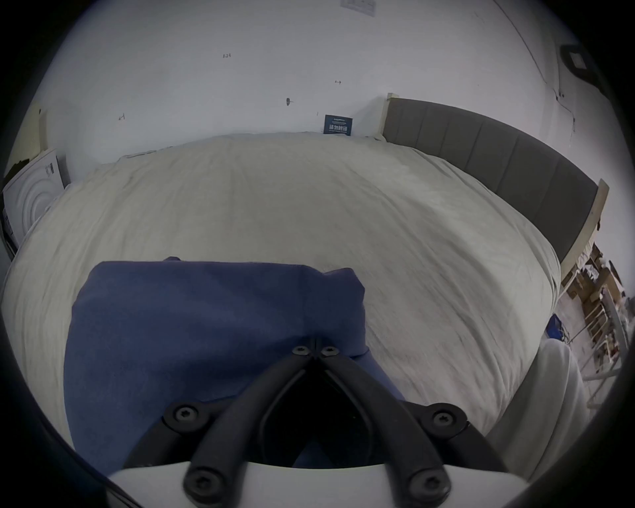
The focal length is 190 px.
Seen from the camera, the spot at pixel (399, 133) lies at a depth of 82.4cm.
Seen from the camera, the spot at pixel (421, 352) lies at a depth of 12.5cm.
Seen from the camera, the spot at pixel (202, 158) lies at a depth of 38.0cm.
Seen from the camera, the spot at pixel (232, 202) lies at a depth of 23.6cm.
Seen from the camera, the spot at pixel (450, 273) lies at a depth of 19.3cm.
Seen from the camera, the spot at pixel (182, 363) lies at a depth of 8.6cm.
